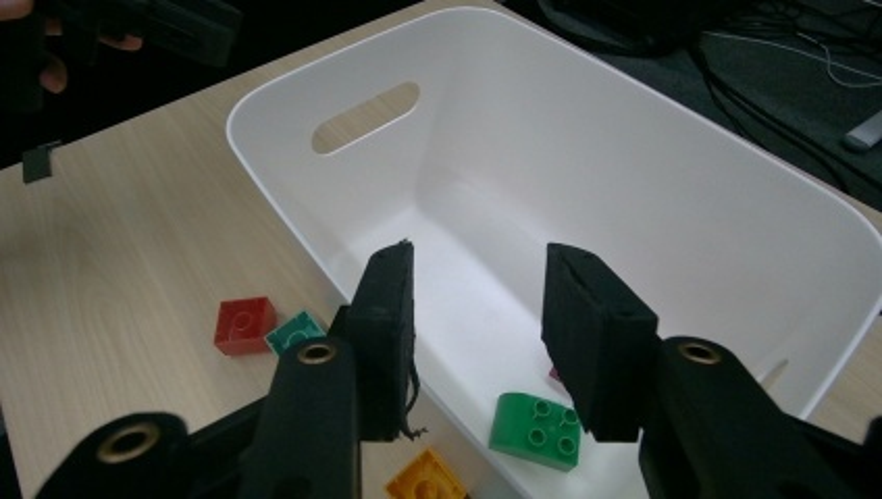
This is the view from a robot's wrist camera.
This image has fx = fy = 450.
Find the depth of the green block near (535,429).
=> Around 24.8 centimeters.
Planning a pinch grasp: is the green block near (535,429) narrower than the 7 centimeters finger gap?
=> Yes.
